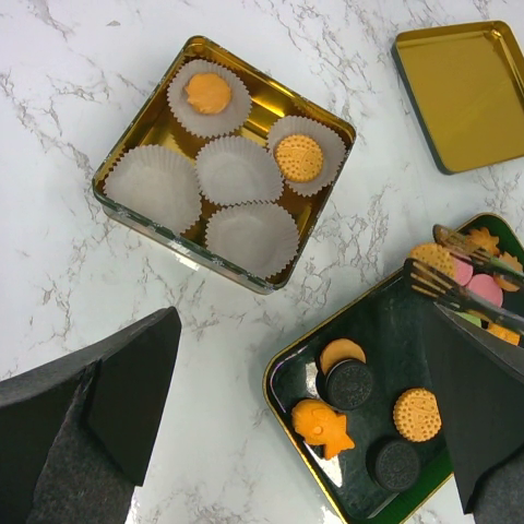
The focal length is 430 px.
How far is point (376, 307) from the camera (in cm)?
42.0
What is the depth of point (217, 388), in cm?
36.7
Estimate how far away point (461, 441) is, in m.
0.11
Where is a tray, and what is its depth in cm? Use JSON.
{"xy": [469, 86], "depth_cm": 51.4}
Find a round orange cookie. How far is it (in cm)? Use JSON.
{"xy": [417, 415], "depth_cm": 39.6}
